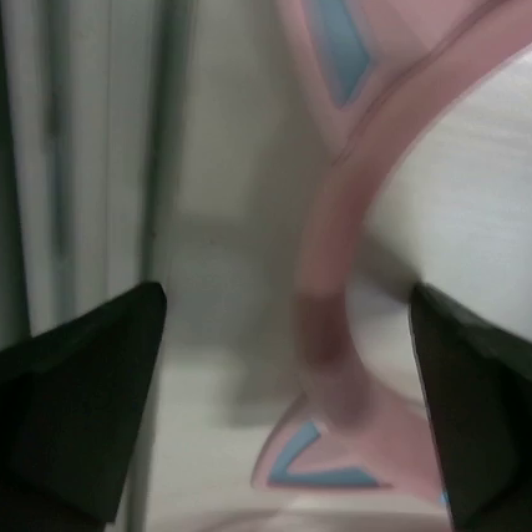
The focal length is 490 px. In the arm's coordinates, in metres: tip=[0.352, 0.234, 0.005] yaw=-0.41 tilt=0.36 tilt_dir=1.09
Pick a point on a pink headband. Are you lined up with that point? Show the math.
Pink headband: at (327, 270)
Going straight down, the gripper lands at: (285, 288)
Offset right in the picture ≈ 0.013 m
Offset up in the picture ≈ 0.011 m
Picture right, in the arm's axes = (cos(yaw), sin(yaw)) = (cos(-0.41), sin(-0.41)) = (0.917, -0.399)
Picture up, in the arm's axes = (-sin(yaw), cos(yaw)) = (0.399, 0.917)
Move = offset right · picture right + offset up · picture up = 0.013 · (0.917, -0.399) + 0.011 · (0.399, 0.917) = (0.016, 0.005) m
New position = tip + move = (0.352, 0.234) + (0.016, 0.005) = (0.368, 0.239) m
Length of the move = √(0.016² + 0.005²) = 0.017 m
Lined up (within 0.02 m)? 0.017 < 0.02, so yes
